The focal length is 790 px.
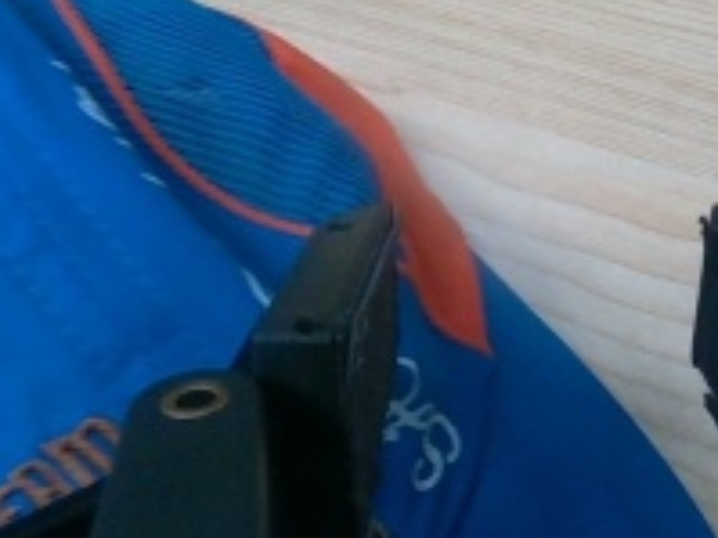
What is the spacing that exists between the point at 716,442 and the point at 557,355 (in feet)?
0.131

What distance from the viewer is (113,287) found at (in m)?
0.104

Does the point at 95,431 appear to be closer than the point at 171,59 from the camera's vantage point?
Yes

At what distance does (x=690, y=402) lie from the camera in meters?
0.165

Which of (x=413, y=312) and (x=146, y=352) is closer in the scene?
(x=146, y=352)

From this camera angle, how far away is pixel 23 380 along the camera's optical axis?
0.104 meters

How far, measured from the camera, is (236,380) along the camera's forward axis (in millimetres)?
72

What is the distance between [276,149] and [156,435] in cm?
7.8

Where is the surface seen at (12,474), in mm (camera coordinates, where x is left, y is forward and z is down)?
(43, 107, 26)

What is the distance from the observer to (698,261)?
0.179 m

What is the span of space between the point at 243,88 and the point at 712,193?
0.118 m

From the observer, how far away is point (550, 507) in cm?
13.5

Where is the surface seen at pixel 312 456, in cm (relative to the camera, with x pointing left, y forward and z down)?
(0.4, 7.5, 1.7)

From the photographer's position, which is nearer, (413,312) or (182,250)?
(182,250)

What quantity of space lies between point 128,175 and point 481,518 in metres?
0.077

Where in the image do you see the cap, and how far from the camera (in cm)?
(34, 272), 10.4 cm

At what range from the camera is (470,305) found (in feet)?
0.492

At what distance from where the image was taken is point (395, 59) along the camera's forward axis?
0.739ft
